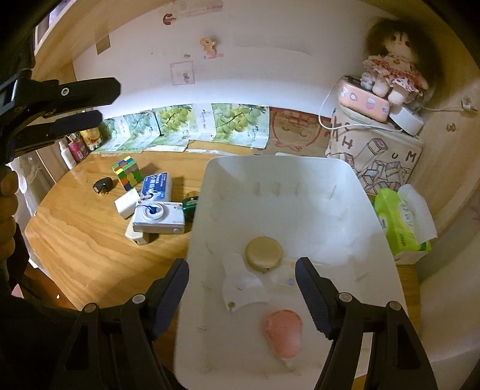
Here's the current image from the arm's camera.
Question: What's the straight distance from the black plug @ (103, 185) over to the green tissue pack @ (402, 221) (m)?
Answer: 0.641 m

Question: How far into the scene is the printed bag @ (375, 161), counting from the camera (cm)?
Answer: 28.7 cm

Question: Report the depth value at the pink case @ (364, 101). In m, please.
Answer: 0.237 m

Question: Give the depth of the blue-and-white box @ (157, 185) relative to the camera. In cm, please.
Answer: 33.4 cm

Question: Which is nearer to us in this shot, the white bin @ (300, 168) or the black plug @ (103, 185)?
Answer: the white bin

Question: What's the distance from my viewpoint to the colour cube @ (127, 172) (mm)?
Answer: 357 mm

